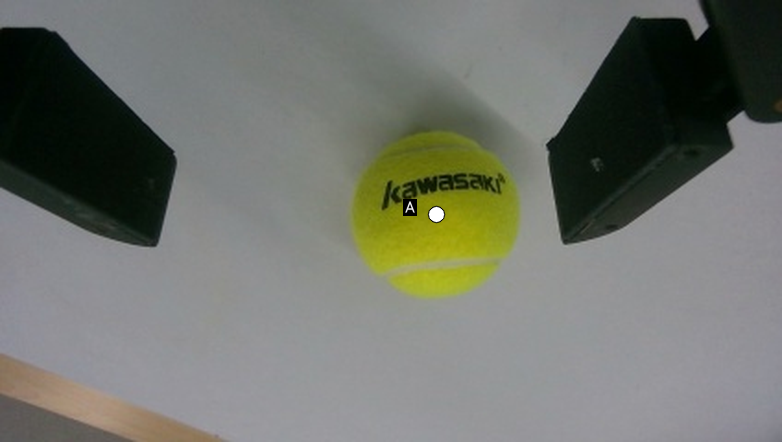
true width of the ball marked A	5.9 centimeters
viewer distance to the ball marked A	13.2 centimeters
